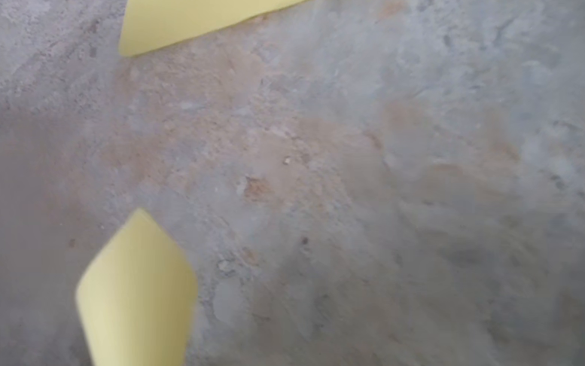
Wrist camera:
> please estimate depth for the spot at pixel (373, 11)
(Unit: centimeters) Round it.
15 cm.
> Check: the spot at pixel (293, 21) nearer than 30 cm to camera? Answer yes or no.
Yes.
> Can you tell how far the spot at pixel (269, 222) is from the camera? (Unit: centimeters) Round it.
15 cm.
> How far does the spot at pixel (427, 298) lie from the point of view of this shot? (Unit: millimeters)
131 mm.
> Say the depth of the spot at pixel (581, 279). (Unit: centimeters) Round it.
12 cm.
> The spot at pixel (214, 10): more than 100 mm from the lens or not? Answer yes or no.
Yes.
